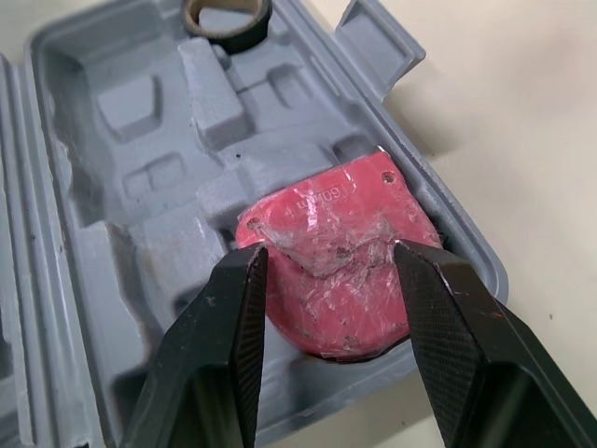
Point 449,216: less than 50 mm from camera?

no

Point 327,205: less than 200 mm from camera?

yes

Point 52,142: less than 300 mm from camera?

yes

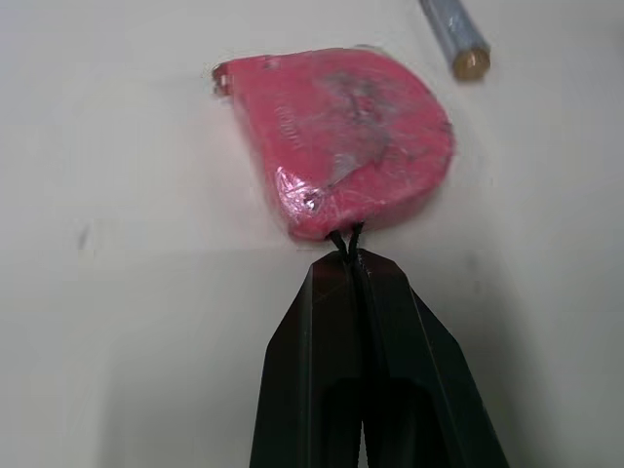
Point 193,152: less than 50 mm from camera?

no

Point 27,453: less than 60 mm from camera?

no

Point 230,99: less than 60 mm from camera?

no

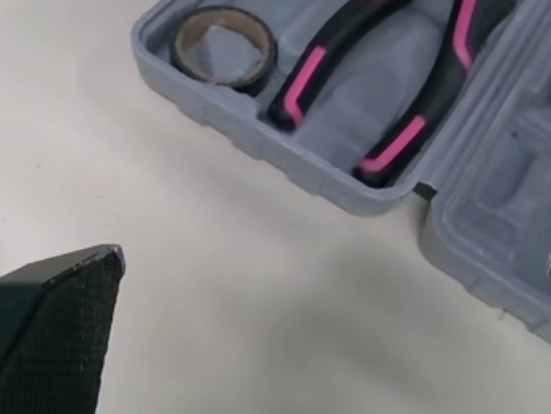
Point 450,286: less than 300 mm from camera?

yes

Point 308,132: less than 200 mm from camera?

no

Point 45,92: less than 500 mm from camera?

yes

